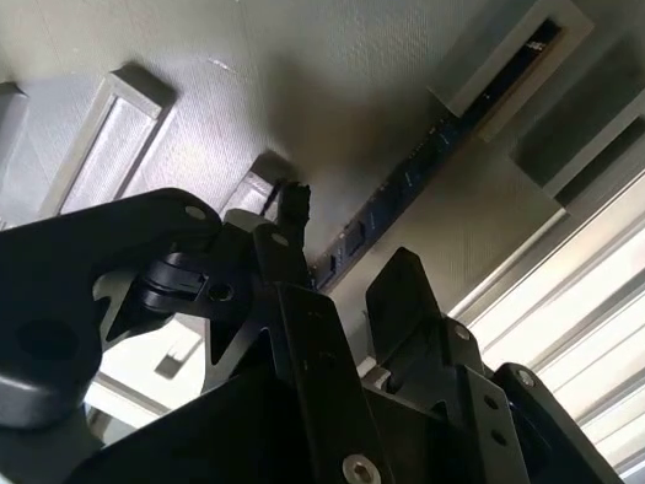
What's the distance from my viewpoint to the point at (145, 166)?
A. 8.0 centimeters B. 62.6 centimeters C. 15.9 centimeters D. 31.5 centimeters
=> C
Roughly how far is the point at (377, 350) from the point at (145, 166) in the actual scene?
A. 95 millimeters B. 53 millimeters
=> A
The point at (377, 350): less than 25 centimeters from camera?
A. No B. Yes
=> B
